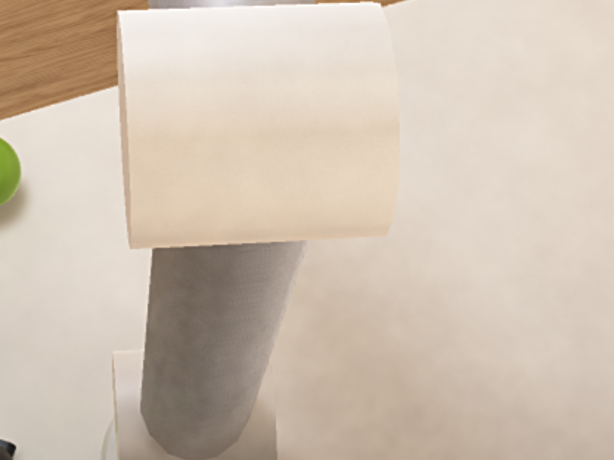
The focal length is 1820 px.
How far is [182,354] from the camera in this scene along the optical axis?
1.005 meters

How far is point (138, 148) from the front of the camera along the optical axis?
72.2cm

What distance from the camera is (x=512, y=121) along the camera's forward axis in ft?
5.190

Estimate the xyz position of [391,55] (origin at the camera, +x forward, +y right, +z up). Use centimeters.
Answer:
(74.0, 3.4, 7.1)

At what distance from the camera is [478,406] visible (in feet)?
4.724

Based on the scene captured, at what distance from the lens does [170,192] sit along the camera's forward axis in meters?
0.731

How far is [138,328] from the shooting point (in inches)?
57.06

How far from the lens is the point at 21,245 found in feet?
4.850

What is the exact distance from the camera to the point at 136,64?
727 millimetres

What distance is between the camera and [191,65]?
72.9cm
